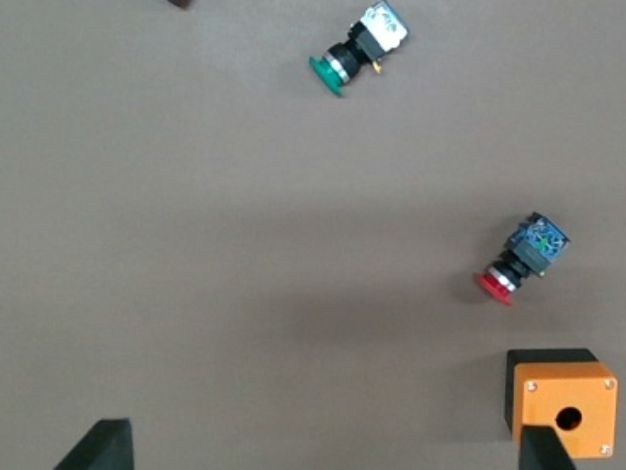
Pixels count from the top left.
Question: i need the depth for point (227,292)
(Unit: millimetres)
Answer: approx. 590 mm

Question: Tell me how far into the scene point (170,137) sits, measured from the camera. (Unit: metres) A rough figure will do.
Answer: approx. 0.56 m

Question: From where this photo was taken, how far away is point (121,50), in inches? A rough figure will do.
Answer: approx. 22 in

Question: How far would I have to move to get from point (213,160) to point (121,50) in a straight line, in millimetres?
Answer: approx. 116 mm

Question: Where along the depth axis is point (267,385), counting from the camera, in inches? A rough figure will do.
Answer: approx. 24 in

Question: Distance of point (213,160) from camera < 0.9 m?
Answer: yes

